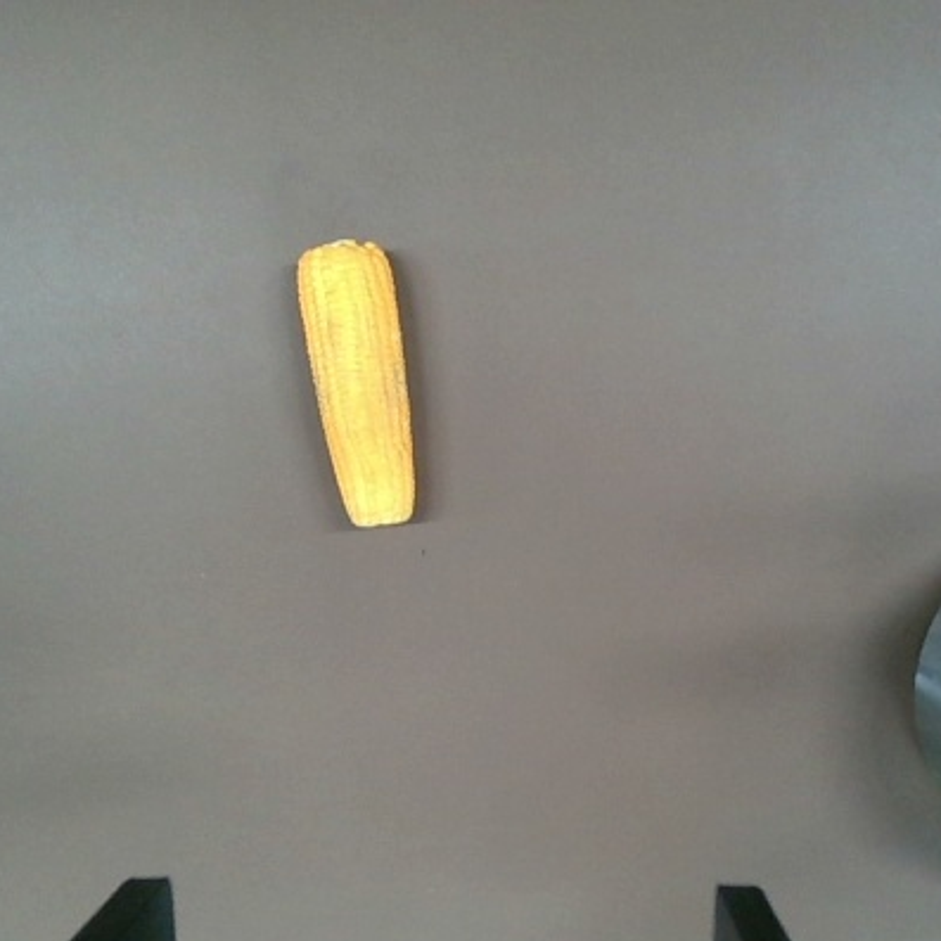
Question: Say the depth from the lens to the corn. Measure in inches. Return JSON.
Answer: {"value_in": 19.0}

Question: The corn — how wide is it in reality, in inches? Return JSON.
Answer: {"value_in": 1.9}

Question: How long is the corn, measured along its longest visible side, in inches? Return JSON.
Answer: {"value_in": 6.0}

